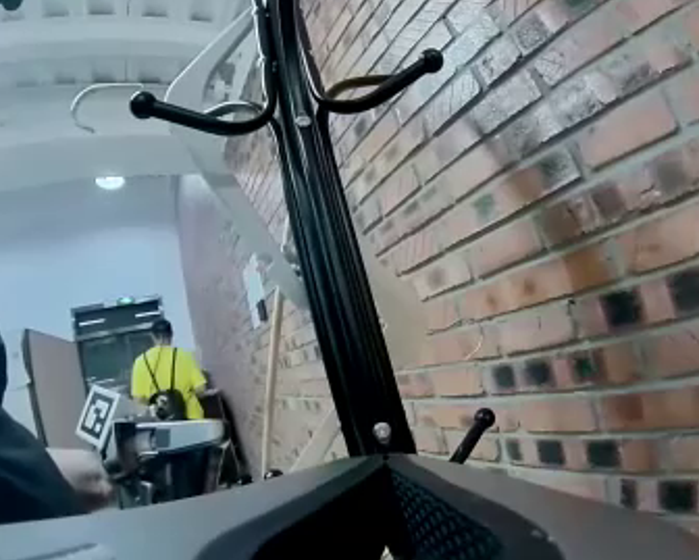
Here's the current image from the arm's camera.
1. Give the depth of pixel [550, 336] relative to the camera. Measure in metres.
Approx. 0.352 metres.
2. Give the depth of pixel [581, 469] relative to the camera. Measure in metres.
Approx. 0.311 metres.
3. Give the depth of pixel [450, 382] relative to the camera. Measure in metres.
Approx. 0.510 metres.
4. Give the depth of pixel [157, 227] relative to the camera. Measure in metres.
Approx. 4.651 metres.
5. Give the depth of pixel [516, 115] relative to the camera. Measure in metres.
Approx. 0.361 metres.
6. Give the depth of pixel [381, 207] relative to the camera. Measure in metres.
Approx. 0.621 metres.
